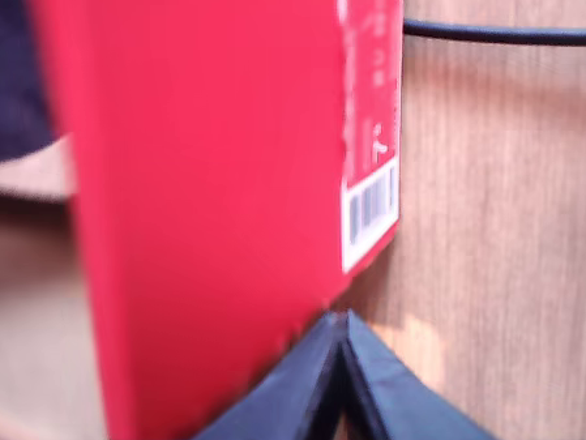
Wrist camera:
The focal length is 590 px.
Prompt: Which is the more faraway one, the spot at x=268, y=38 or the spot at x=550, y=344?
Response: The spot at x=550, y=344

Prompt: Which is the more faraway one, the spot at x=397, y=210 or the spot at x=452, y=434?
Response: The spot at x=397, y=210

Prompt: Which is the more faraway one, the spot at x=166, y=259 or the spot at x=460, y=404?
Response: The spot at x=460, y=404

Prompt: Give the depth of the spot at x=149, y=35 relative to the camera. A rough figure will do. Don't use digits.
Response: Eight centimetres

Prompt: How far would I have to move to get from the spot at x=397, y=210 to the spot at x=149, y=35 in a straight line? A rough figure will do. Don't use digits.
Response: Eleven centimetres

